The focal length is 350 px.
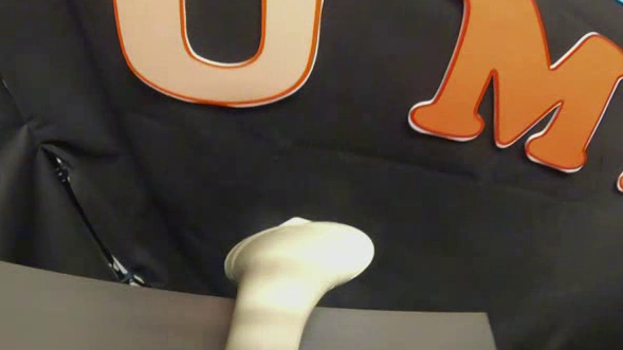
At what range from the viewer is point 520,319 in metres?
0.624

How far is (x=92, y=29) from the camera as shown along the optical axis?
1.330ft

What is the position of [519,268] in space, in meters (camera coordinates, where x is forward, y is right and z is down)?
(0.568, 0.417, 0.174)

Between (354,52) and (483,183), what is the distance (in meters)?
0.298

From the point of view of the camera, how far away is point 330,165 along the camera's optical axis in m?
0.525

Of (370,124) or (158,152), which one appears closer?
(370,124)

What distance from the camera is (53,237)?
1.753ft

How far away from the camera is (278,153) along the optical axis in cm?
52.3

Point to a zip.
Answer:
(88, 221)

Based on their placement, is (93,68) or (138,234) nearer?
(93,68)

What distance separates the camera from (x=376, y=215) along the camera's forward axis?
0.552 m

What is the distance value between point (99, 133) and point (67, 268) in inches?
12.98

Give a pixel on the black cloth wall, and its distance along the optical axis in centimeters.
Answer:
[299,158], 52.4 centimeters

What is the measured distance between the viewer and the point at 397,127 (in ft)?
1.587

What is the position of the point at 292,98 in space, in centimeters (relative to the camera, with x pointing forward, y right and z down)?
(47.5, -2.3, -12.3)

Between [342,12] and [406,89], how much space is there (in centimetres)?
14.2

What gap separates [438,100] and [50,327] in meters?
0.504

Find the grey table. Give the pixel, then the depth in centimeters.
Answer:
(3, 348), 12.4 centimeters

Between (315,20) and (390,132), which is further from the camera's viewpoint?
(390,132)

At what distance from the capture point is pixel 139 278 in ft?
2.123
